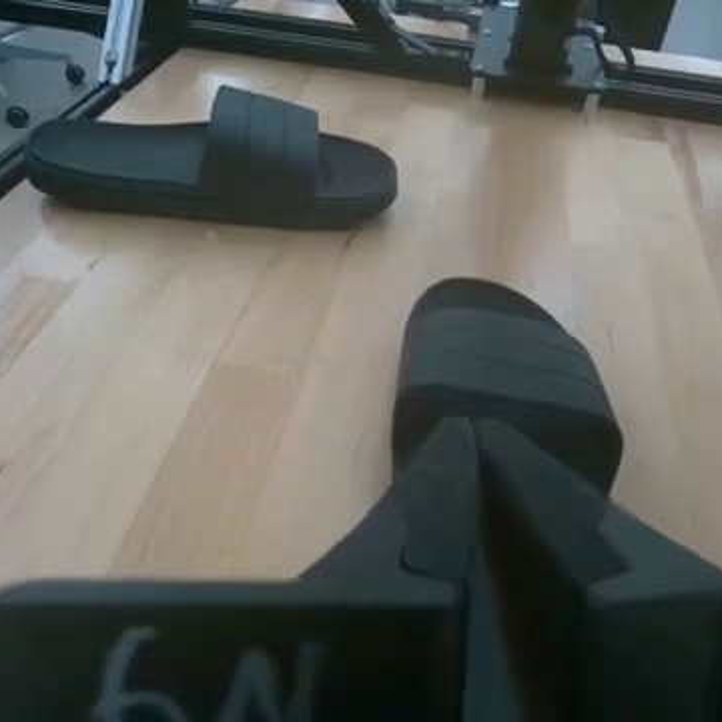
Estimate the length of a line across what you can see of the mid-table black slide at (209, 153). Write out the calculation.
Real size ≈ 23.2 cm
Opposite edges: (31, 137), (395, 170)
Size in the image = sqrt((395 - 31)^2 + (170 - 137)^2) = 365 px
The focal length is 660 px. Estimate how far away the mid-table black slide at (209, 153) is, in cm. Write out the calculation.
Distance = focal length * real size / size in the image = 660 * 23.2 / 365 = 42.0 cm
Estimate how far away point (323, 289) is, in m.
0.381
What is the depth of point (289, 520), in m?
0.270
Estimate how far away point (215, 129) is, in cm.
38.9
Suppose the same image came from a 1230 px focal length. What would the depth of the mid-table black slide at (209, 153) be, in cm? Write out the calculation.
Distance = focal length * real size / size in the image = 1230 * 23.2 / 365 = 78.2 cm
